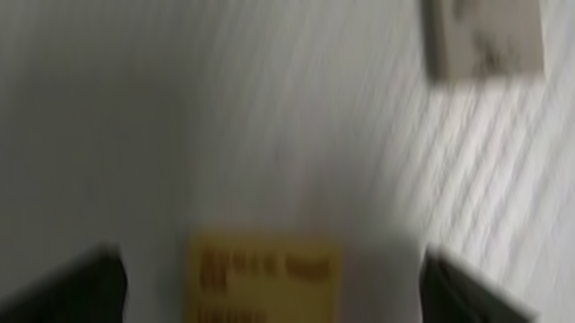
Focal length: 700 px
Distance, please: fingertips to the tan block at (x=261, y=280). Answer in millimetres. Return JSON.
{"answer_mm": 3}
